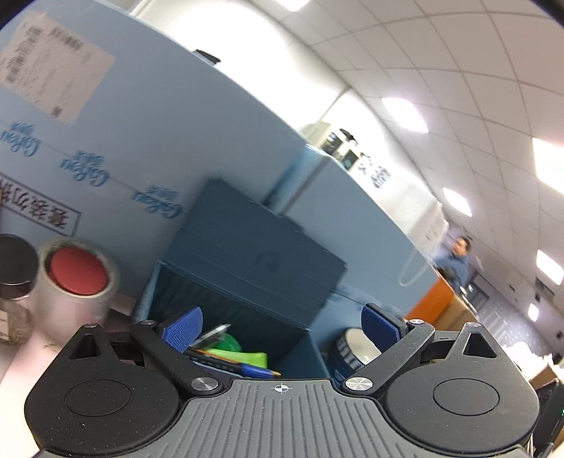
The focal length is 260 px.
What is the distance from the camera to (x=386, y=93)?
2948mm

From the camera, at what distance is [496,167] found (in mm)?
2239

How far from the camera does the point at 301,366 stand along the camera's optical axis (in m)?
0.303

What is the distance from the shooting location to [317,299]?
32.3 cm

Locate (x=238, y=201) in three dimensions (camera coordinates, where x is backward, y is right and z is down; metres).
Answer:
(-0.252, -0.043, -0.041)

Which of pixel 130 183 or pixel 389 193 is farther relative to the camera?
pixel 389 193

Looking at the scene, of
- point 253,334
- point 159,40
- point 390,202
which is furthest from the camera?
point 390,202

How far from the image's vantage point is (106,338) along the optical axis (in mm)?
78

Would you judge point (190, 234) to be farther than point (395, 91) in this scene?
No

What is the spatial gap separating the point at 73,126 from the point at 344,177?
0.281m

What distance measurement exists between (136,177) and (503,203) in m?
4.079

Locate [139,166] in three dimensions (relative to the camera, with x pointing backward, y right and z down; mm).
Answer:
(-212, -134, -72)

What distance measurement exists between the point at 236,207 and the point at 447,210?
616.9cm

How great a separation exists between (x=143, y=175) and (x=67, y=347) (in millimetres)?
191

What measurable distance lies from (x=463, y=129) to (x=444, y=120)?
0.901 feet

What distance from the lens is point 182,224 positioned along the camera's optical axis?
0.237 meters

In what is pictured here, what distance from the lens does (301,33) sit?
109.18 inches

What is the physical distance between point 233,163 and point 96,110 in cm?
14.6

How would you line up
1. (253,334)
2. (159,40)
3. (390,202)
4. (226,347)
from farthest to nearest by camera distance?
(390,202)
(253,334)
(226,347)
(159,40)

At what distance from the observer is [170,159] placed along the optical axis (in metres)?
0.221

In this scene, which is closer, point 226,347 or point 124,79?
point 124,79

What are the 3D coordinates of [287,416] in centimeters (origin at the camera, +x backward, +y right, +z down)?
(-5.0, 0.1, 3.9)

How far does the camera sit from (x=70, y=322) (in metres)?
0.170
